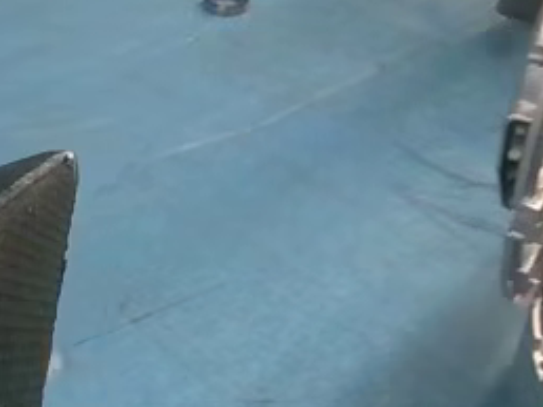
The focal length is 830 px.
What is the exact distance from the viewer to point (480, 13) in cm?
37.7

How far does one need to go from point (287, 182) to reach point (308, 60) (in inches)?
3.26

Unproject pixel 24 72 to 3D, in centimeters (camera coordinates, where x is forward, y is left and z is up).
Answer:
(30.6, 9.2, 4.9)

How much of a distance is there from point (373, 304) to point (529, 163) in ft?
0.326

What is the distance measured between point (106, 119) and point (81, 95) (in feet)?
0.058

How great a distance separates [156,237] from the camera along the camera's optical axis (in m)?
0.240

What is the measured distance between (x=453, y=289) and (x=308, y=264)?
0.131 feet

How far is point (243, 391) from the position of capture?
200 mm

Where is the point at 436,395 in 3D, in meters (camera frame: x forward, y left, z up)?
(0.204, -0.039, -0.045)

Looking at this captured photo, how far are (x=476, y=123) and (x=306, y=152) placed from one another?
0.067m

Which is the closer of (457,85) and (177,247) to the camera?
(177,247)

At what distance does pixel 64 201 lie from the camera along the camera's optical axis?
10.3 centimetres

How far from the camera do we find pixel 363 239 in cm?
24.6

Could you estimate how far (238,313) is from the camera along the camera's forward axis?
0.220 meters

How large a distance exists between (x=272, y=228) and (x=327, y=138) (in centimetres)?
5.3

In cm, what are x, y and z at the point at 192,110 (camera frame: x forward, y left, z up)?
(29.4, 2.8, 3.3)

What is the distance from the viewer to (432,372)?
210mm

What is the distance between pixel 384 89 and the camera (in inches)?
12.44

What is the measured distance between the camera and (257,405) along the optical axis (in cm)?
19.8
